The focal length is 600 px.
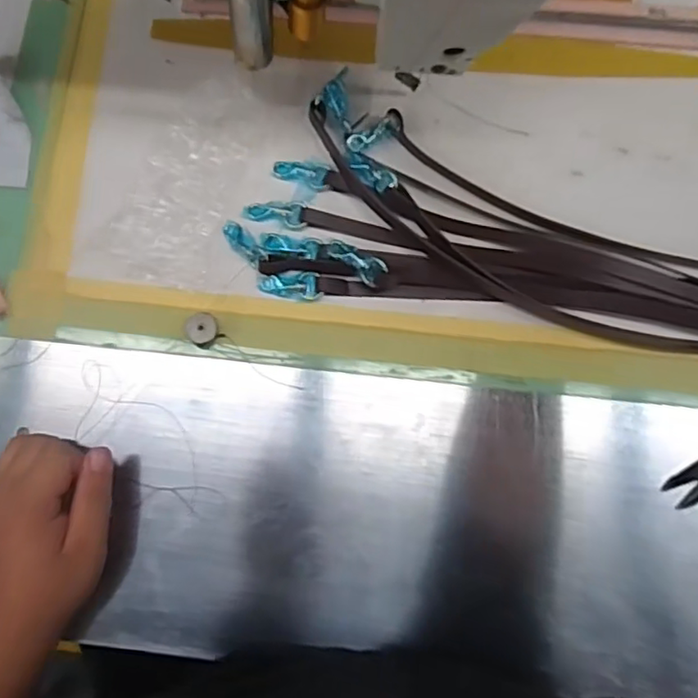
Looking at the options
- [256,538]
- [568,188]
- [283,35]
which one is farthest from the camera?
[568,188]

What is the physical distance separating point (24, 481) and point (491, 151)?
43.8 cm

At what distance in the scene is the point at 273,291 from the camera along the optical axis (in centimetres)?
47.3

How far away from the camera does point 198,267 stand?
18.39 inches

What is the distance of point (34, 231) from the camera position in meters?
0.45

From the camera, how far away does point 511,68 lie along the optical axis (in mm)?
554

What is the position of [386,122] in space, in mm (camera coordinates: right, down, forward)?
(30, -192, 488)

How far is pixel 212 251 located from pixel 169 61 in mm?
182

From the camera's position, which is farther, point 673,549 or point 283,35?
point 673,549

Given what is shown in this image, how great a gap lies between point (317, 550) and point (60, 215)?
33.5 centimetres

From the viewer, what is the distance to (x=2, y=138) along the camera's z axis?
452 mm

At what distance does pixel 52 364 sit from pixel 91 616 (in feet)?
0.62

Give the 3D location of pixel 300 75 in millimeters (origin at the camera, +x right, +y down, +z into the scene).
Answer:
(-44, -247, 503)

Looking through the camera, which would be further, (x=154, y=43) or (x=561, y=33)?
(x=561, y=33)

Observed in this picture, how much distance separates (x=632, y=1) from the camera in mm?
544

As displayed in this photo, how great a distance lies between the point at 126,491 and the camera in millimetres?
498

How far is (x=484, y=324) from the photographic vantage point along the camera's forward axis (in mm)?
510

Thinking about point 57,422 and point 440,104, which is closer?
point 57,422

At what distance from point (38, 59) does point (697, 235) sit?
1.894 ft

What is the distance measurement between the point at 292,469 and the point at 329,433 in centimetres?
4.0

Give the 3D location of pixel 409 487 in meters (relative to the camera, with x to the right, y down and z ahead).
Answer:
(0.040, 0.098, 0.493)

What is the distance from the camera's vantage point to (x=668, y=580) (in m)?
0.50

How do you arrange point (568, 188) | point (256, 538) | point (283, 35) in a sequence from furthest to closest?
point (568, 188) → point (256, 538) → point (283, 35)
